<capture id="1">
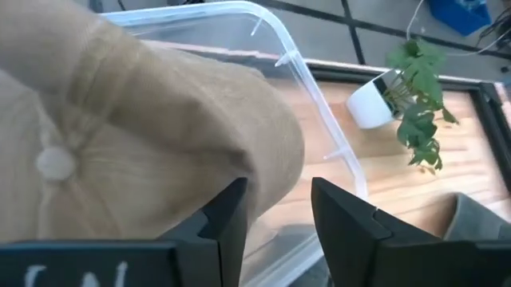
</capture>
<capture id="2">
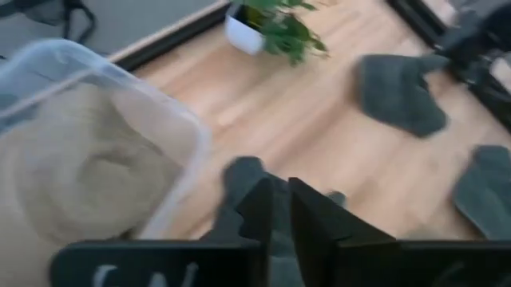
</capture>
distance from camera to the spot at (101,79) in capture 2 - 11.4 inches
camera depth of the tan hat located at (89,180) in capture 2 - 8.9 inches
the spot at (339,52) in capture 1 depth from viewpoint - 72.6 inches
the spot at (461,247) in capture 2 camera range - 1.4 inches
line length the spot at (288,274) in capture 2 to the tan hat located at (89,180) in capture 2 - 10.4 inches
